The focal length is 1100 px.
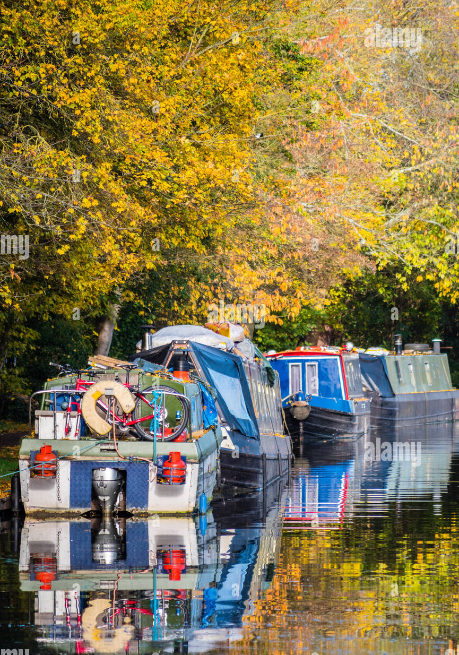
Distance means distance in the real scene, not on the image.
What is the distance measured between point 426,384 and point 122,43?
2549cm

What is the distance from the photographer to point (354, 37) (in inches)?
1206

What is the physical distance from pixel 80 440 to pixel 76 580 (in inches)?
172

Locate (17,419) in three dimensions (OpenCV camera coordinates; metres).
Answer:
(-5.80, 2.50, 30.00)

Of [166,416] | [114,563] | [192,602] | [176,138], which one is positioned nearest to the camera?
[192,602]

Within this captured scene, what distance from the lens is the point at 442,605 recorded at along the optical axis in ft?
31.3

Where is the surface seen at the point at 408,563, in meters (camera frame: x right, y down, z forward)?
(1.92, 2.53, 11.71)

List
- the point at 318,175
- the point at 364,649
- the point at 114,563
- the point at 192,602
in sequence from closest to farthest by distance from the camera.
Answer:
the point at 364,649, the point at 192,602, the point at 114,563, the point at 318,175

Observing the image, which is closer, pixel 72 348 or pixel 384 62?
pixel 72 348

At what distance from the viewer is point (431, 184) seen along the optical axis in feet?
119

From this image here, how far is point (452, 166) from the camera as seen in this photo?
115 ft

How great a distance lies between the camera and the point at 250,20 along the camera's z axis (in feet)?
75.7

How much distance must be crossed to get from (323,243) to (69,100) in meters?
16.3

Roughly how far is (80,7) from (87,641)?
40.4 feet

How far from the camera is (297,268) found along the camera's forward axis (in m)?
34.4

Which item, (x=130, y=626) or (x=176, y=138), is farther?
(x=176, y=138)

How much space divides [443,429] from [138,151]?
75.2 feet

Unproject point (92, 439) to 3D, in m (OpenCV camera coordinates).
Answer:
(-1.88, 1.54, 15.06)

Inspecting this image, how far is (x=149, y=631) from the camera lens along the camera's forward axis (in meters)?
8.42

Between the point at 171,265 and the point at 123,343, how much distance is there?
8032 mm

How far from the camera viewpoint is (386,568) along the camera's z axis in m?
11.4

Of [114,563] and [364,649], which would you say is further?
[114,563]

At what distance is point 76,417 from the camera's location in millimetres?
15548
